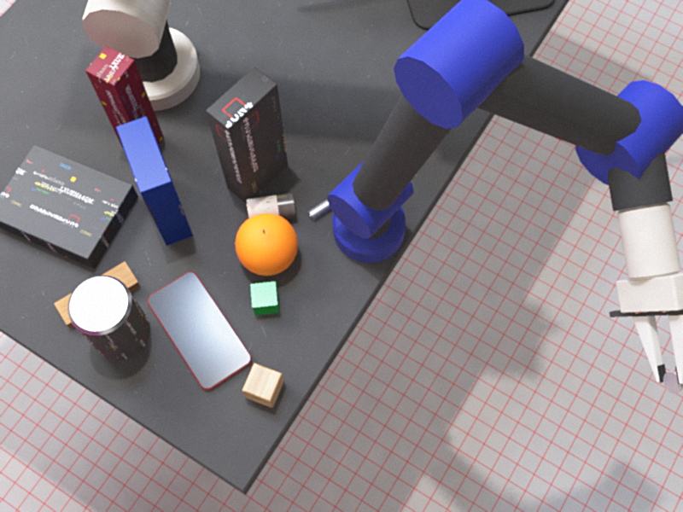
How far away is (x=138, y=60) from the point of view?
1147 millimetres

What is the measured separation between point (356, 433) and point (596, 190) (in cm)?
81.0

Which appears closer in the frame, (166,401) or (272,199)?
(166,401)

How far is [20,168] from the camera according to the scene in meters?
1.142

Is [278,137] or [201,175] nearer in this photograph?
[278,137]

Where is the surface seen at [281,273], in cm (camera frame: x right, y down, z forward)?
(-7.9, 2.3, 111.9)

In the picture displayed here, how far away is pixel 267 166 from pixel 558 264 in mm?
1025

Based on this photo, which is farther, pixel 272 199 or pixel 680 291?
pixel 272 199

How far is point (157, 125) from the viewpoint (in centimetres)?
116.3

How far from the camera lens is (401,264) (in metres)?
1.958

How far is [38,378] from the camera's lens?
186.0cm

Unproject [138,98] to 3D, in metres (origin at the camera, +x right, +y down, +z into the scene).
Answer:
(-0.257, -0.200, 1.084)

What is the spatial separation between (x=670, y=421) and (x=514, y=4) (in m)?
1.005

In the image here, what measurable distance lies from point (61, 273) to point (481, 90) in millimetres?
672

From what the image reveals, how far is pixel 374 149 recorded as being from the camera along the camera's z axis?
89.3cm

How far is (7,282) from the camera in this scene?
1117 millimetres

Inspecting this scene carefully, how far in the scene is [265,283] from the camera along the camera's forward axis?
108.0 cm

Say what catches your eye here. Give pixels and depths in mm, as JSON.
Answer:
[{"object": "coin", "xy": [672, 382], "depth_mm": 826}, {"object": "phone", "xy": [199, 331], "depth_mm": 1080}]
